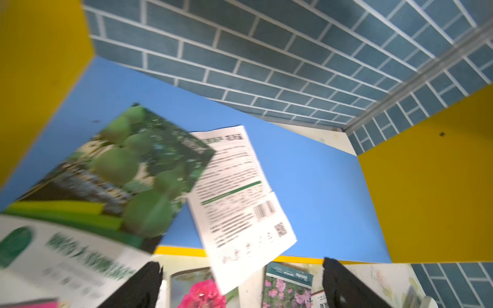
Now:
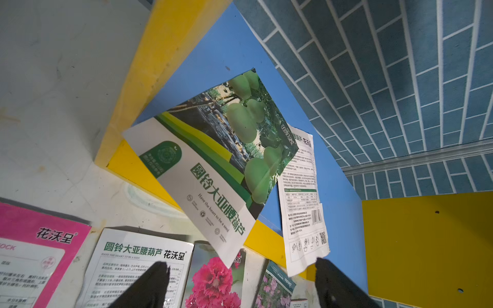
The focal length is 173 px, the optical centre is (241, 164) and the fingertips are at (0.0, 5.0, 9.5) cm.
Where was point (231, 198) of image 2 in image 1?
[106, 248]
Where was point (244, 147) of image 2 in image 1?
[122, 189]
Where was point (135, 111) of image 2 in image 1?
out of view
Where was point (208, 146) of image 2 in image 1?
[67, 211]
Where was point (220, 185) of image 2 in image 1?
[90, 241]
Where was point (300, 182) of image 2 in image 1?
[228, 185]
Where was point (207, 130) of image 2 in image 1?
[66, 196]
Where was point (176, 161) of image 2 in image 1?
[27, 243]
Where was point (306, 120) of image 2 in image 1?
[237, 112]
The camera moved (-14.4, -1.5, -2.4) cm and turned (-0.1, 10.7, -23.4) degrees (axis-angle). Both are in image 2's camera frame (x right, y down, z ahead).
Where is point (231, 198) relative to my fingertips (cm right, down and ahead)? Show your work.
Same point in image 1: (106, 248)
Lens distortion: small
Without the rotation = (106, 248) rotated by (0.1, -10.7, 23.4) degrees = (15, 185)
Disparity in x = 15 - 231 = -216 px
Pixels from centre = 15 - 241 = -226 px
Depth = (focal length * move right - pixels from centre * move ahead) / disparity = (173 * (-14.4) - (-226) * (-2.4)) / (-216) = (-2491.2 - 542.4) / (-216) = -3033.6 / (-216) = 14.0 cm
Right of the camera: about -0.8 cm
Down from the camera: about 2.5 cm
Offset = (right, down, depth) - fingertips = (-0.8, 2.5, 14.0) - (0.0, 5.0, 9.5) = (-0.8, -2.5, 4.5) cm
Between the fingers? no
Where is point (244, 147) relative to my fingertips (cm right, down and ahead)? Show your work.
Same point in image 1: (122, 189)
Lens distortion: small
Without the rotation = (122, 189) rotated by (0.1, -10.7, 23.4) degrees = (67, 128)
Disparity in x = 67 - 244 = -177 px
Pixels from centre = 67 - 241 = -174 px
Depth = (focal length * move right - pixels from centre * move ahead) / disparity = (173 * (-14.4) - (-174) * (-2.4)) / (-177) = (-2491.2 - 417.6) / (-177) = -2908.8 / (-177) = 16.4 cm
Right of the camera = (x - centre x) * depth / focal length = (244 - 241) * 16.4 / 173 = 0.3 cm
Down from the camera = (y - centre y) * depth / focal length = (147 - 164) * 16.4 / 173 = -1.6 cm
Offset = (right, down, depth) - fingertips = (0.3, -1.6, 16.4) - (0.0, 5.0, 9.5) = (0.3, -6.6, 6.9) cm
Between the fingers? no
